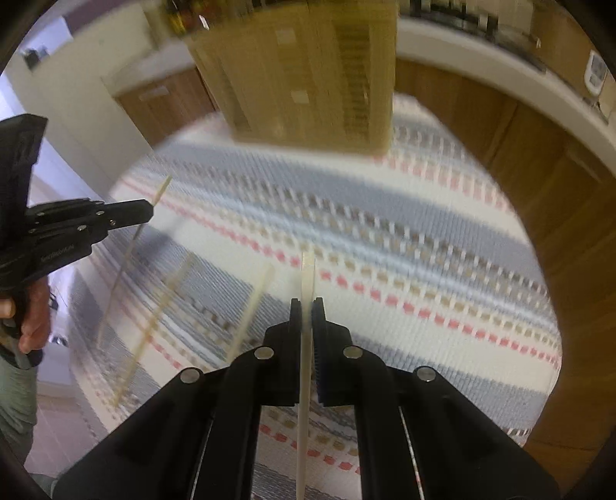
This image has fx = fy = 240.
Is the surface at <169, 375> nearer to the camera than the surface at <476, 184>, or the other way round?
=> The surface at <169, 375> is nearer the lens.
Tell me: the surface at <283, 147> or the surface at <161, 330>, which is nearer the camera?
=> the surface at <161, 330>
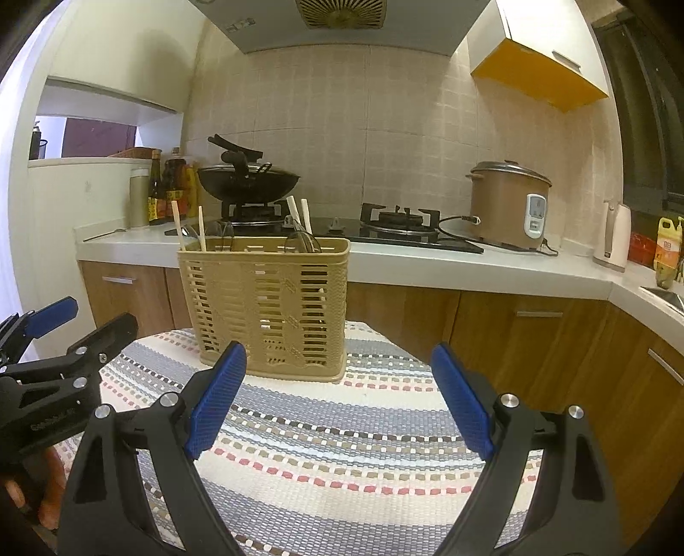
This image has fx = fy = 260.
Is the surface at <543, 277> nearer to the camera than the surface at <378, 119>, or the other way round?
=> The surface at <543, 277> is nearer the lens.
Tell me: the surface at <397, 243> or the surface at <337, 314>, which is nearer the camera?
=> the surface at <337, 314>
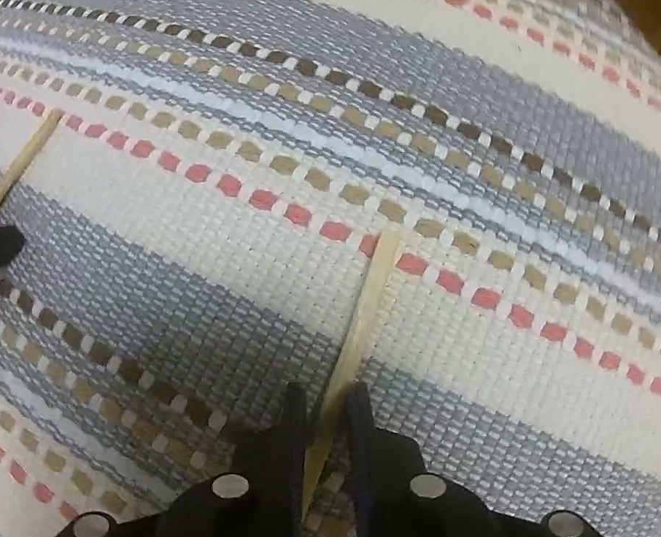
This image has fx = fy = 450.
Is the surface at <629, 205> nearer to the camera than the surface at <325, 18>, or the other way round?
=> The surface at <629, 205> is nearer the lens.
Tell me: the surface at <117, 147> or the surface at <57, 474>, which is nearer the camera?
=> the surface at <57, 474>
